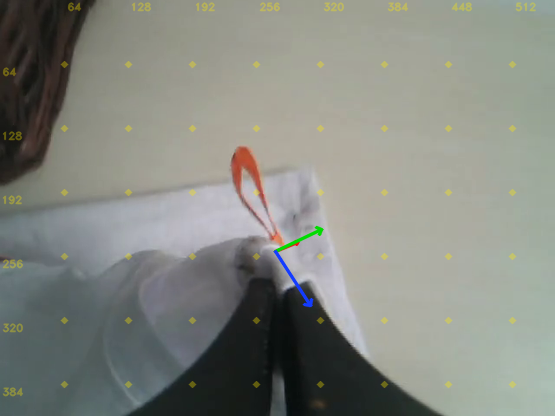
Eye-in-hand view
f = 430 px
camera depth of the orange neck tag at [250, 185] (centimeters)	29.4
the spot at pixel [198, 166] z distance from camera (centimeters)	29.5
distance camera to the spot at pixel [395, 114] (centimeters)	33.9
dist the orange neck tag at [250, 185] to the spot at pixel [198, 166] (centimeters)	3.8
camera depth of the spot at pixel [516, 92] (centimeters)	36.6
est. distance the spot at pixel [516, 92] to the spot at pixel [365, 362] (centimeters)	36.4
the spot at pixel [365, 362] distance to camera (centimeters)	7.7
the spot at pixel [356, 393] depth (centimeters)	6.6
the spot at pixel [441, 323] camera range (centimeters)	26.9
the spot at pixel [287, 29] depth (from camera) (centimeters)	36.5
